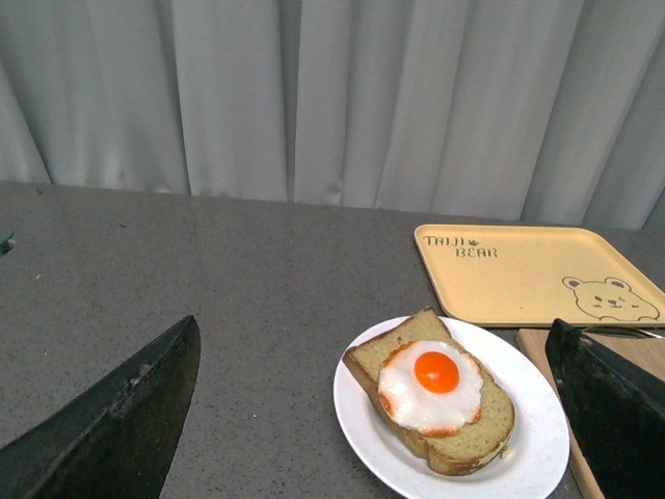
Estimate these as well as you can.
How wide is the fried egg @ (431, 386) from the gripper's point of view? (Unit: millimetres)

Best guess: 86 mm.

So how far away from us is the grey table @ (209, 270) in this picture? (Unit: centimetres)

Approximately 55.9 cm.

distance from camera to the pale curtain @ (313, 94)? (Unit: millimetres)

About 619 mm.

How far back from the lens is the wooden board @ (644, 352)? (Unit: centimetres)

46.0 cm from the camera.

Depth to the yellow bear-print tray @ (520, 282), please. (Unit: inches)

It's roughly 22.8 in from the lens.

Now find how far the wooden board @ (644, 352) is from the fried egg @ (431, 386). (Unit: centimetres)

They're about 29.5 cm apart.

